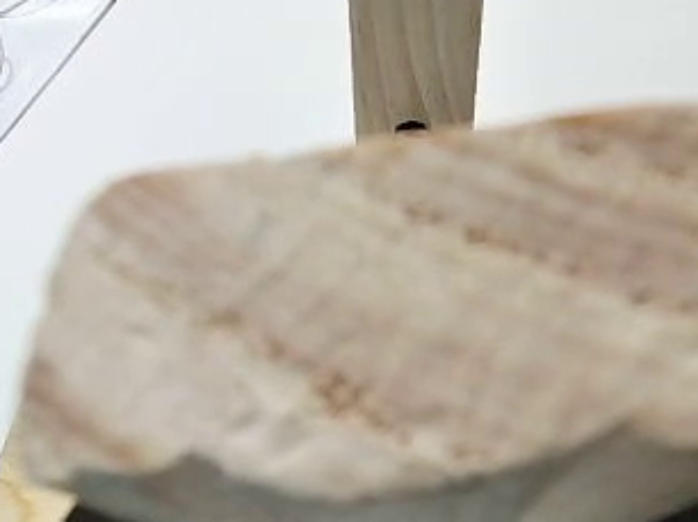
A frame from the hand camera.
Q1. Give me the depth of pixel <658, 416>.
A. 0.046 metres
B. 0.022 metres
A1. A.

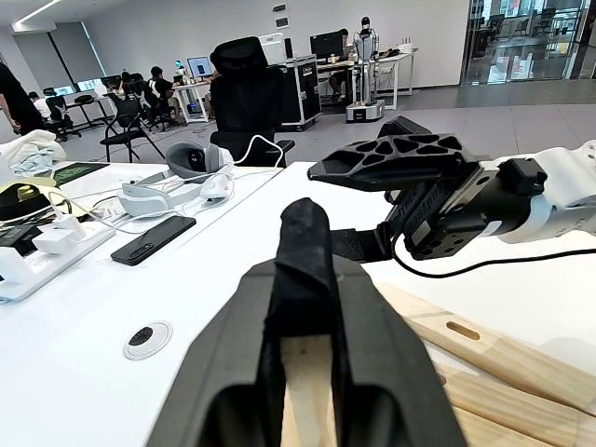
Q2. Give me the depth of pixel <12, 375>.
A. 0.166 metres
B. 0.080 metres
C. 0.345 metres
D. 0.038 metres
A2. C.

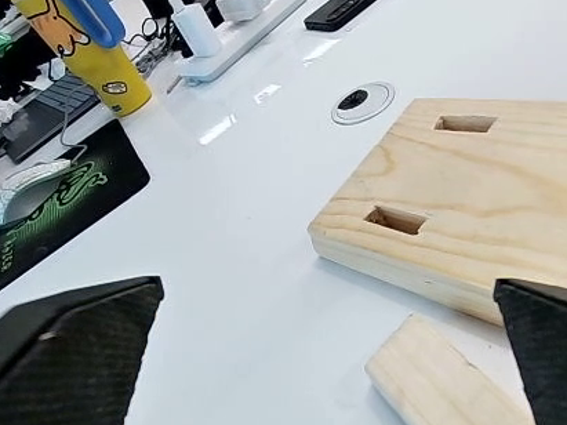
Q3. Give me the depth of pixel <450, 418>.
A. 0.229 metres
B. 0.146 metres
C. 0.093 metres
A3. B.

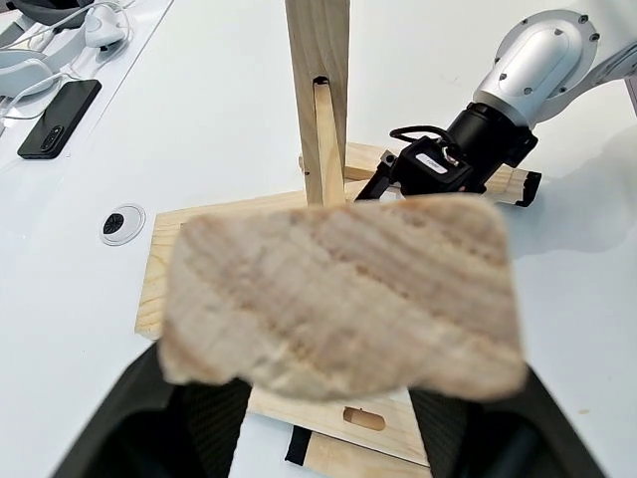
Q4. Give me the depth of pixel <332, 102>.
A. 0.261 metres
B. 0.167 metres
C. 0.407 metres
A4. B.

